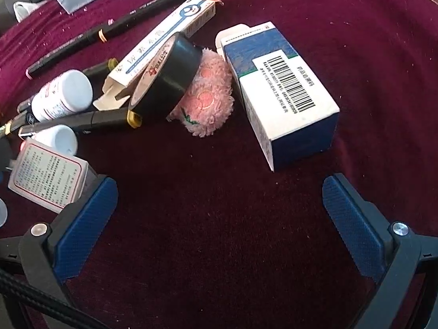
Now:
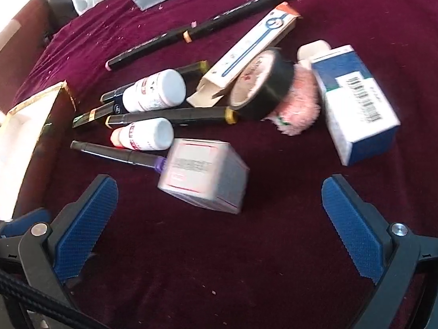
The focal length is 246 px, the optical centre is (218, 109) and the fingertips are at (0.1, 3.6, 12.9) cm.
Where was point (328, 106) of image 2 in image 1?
[245, 96]
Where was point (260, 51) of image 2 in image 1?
[167, 40]
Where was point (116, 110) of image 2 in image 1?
[29, 120]
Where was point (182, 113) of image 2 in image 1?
[85, 119]
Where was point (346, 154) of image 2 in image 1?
[270, 156]
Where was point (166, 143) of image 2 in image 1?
[68, 154]
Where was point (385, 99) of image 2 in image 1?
[317, 80]
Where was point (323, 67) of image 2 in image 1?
[236, 49]
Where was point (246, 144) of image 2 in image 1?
[152, 150]
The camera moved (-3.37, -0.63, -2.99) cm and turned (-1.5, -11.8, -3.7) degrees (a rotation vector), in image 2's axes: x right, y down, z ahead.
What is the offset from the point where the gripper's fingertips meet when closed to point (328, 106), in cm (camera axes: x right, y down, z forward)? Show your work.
In image 1: (245, 96)
Lens distortion: too large to triangulate
Estimated depth ≈ 15.1 cm
Right of the camera ≈ 7.2 cm
Down from the camera ≈ -0.2 cm
From the fingertips = (right, down, depth) − fingertips = (7.2, -0.2, 15.1) − (0.1, 3.6, 12.9) = (7.1, -3.8, 2.2) cm
Is that point where the fingertips would close? no
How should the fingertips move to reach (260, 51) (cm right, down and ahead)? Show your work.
In image 1: (167, 40)
Lens distortion: too large to triangulate
Estimated depth ≈ 21.8 cm
Right of the camera = (x − centre x) × depth / focal length = (260 − 218) × 21.8 / 246 = 3.7 cm
Down from the camera = (y − centre y) × depth / focal length = (51 − 109) × 21.8 / 246 = -5.1 cm
From the fingertips = (right, down, depth) − fingertips = (3.7, -5.1, 21.8) − (0.1, 3.6, 12.9) = (3.6, -8.7, 8.9) cm
Is that point where the fingertips would close? no
